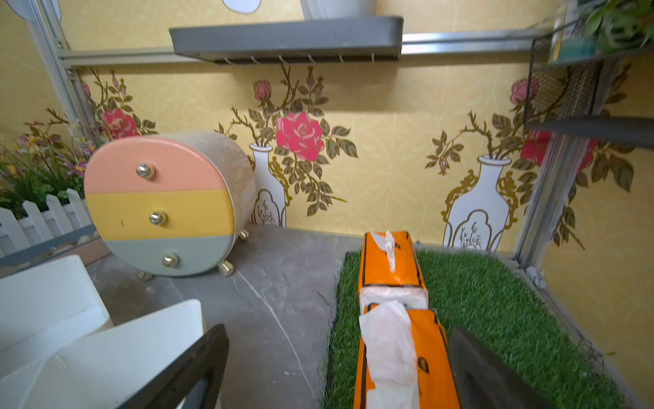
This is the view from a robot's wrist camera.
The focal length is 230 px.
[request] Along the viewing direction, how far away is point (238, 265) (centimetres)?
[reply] About 47.0 cm.
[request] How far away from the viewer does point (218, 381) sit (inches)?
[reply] The depth is 3.5 in.
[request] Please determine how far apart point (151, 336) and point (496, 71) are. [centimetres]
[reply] Straight line: 65.9 cm.
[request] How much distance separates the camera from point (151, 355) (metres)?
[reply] 0.237 m.
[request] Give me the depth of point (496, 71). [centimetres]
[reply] It's 44.6 cm away.
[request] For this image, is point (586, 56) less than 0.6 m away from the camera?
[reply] Yes.
